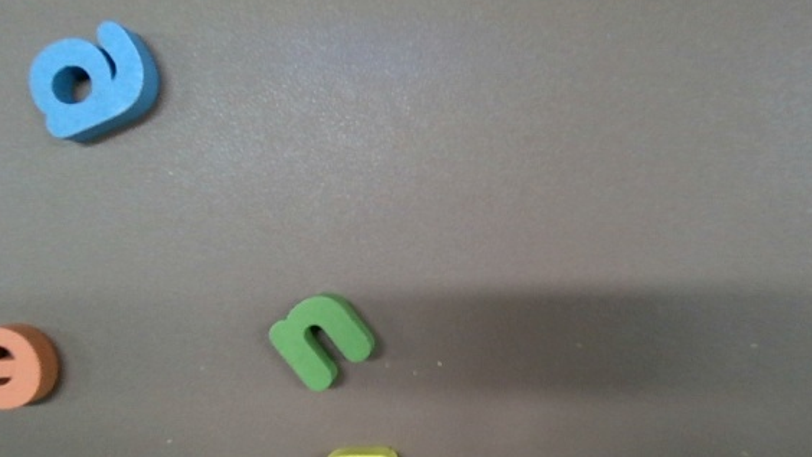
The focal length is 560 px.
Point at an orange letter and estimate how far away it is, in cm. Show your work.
Pixel: (6, 366)
Endpoints: (9, 325), (9, 408)
Apparent span = 408 - 325 = 83 px
Real span ≈ 2.5 cm
Distance = focal length * real span / apparent span = 560 * 2.5 / 83 = 16.9 cm
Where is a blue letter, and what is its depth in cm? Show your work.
Pixel: (95, 80)
Endpoints: (37, 106), (153, 58)
Apparent span = sqrt((153 - 37)^2 + (106 - 58)^2) = 126 px
Real span ≈ 3.5 cm
Distance = focal length * real span / apparent span = 560 * 3.5 / 126 = 15.6 cm
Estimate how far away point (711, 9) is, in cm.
15.0
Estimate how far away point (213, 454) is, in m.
0.18
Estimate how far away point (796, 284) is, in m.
0.16
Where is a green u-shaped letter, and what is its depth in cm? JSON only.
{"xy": [300, 342], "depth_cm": 16.1}
